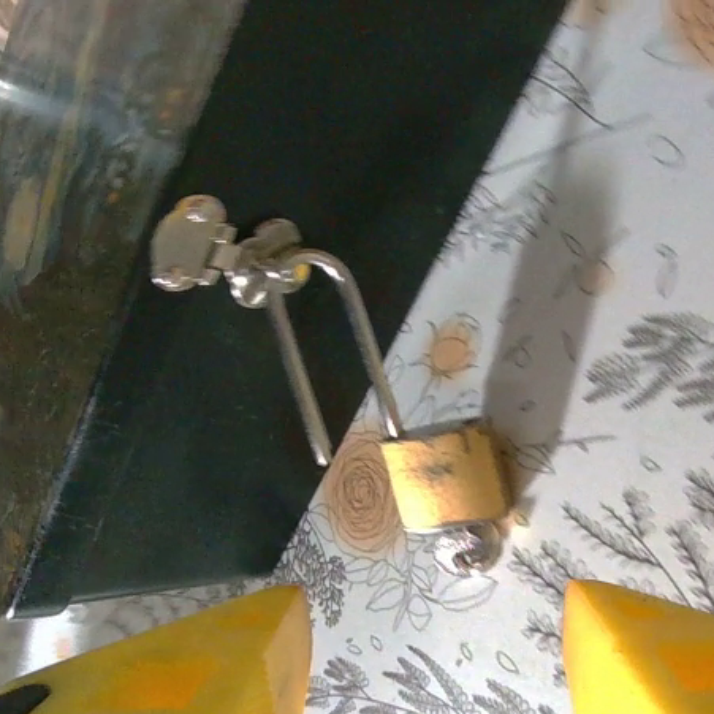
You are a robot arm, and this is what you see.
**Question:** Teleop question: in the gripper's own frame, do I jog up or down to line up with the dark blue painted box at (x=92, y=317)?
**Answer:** Up.

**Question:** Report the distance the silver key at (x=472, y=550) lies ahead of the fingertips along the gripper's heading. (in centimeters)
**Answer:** 6.2cm.

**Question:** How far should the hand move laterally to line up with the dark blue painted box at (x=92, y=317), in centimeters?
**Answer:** Left: 8.2cm.

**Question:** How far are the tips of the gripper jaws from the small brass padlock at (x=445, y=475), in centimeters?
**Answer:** 6.6cm.

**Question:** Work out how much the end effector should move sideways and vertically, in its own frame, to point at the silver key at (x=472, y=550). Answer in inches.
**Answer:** Right: 0.4in / down: 1.6in.

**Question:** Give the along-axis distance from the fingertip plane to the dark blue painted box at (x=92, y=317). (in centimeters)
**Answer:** 7.1cm.

